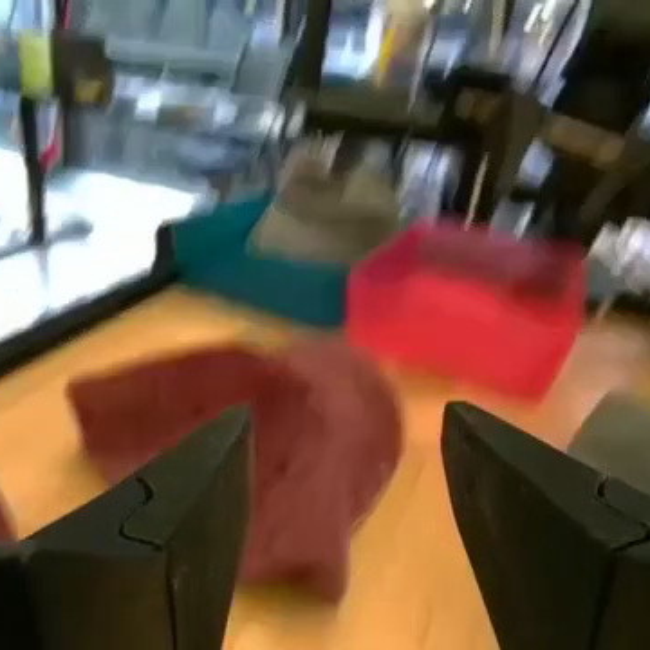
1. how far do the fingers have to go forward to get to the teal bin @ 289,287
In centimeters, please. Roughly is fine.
~41 centimeters
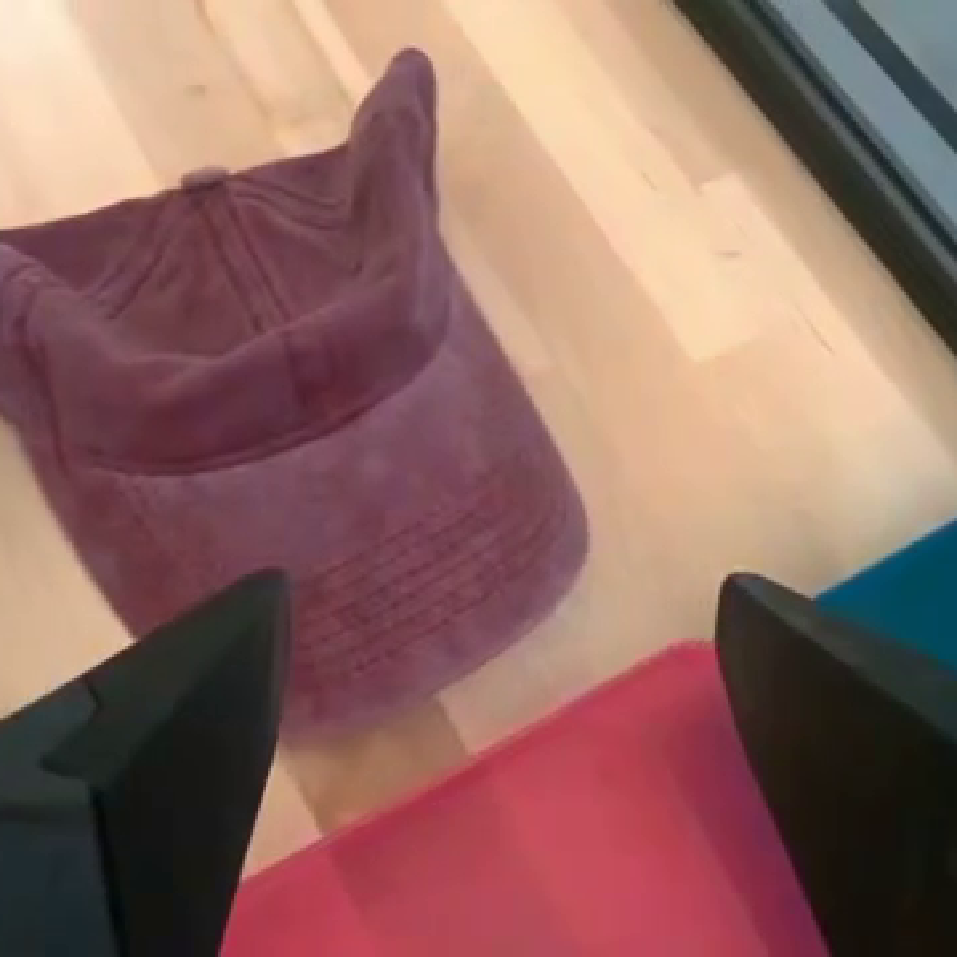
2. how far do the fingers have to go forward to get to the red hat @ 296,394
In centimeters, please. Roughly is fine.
~13 centimeters
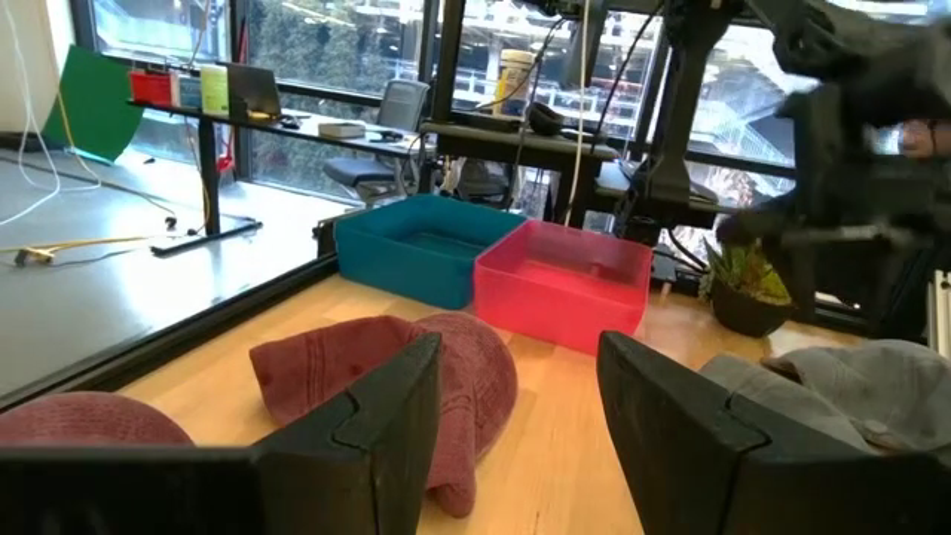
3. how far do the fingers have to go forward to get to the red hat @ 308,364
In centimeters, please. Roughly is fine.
~21 centimeters
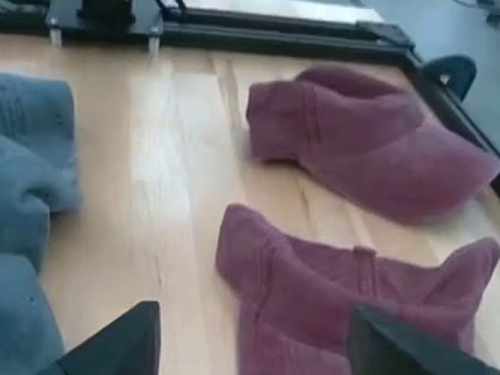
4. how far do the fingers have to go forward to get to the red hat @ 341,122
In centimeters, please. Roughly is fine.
~33 centimeters
